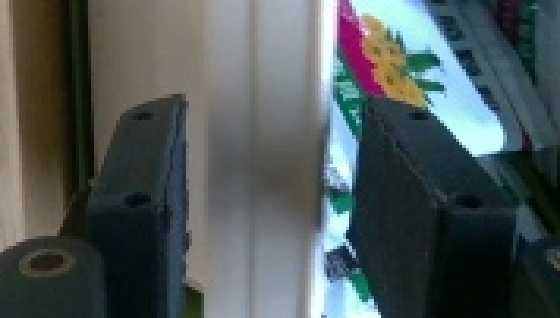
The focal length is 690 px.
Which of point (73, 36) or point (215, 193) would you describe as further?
point (73, 36)

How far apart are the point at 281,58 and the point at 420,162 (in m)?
0.023

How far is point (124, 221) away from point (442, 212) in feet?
0.111

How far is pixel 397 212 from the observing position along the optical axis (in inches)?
3.43

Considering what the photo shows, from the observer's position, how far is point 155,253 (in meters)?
0.074

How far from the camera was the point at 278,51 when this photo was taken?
93 mm

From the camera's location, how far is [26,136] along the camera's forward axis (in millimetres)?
136

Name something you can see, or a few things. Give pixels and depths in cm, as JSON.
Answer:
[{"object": "white inner tray", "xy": [231, 33], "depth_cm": 9.4}]

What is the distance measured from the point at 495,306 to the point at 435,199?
14 mm

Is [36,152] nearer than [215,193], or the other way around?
[215,193]

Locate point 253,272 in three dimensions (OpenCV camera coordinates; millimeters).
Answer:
(-4, 17, 102)

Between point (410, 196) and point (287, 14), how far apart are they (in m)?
0.029

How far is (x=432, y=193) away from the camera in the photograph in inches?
3.08

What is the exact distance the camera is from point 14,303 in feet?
0.200

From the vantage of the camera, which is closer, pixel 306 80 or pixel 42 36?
pixel 306 80

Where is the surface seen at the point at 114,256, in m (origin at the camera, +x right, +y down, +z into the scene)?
(-0.018, 0.011, 0.073)

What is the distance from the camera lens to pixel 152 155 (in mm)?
85

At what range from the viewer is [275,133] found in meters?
0.095
